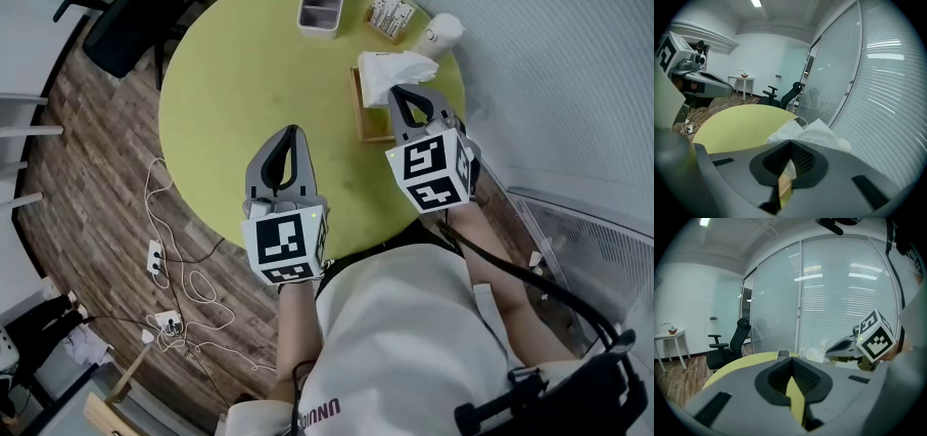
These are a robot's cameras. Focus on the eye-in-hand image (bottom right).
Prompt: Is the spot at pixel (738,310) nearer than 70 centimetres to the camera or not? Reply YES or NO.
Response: NO

